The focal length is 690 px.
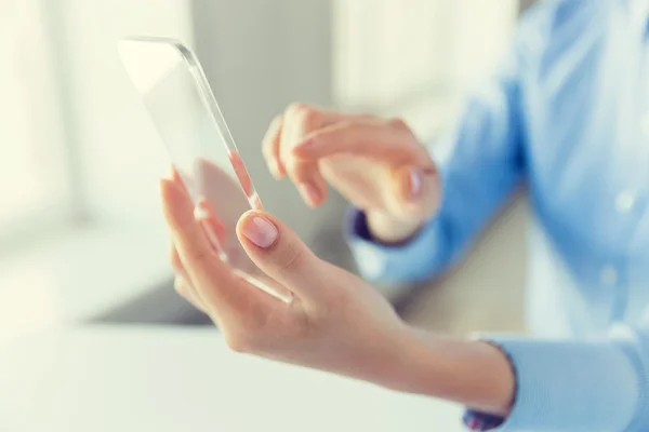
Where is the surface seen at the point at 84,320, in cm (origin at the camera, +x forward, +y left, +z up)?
(72, 25, -11)

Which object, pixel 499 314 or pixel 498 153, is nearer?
pixel 498 153

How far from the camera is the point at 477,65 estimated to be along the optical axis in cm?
162

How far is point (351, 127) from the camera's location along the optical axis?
48 centimetres

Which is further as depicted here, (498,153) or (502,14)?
(502,14)

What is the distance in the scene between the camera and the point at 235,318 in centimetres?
34

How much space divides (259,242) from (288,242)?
0.05ft

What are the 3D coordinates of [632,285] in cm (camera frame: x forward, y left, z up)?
(64, -29, -7)

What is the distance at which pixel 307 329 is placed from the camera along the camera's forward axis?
0.34m

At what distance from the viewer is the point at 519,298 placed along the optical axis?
165 centimetres

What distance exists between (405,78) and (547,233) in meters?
0.76

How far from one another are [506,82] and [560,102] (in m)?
0.08

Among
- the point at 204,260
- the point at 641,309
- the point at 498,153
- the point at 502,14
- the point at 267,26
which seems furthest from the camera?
the point at 502,14

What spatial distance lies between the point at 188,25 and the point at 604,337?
0.55 meters

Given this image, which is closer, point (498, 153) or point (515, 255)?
point (498, 153)

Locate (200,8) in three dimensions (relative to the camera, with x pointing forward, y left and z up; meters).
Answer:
(0.80, 0.14, 0.24)

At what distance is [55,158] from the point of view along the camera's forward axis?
73cm

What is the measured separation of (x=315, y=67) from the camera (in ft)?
3.53

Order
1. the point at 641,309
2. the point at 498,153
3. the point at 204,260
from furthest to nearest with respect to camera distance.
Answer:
1. the point at 498,153
2. the point at 641,309
3. the point at 204,260

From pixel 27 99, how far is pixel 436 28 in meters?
1.07

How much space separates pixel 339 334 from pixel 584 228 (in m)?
0.44

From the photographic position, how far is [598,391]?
456 mm

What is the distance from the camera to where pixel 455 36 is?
165 centimetres
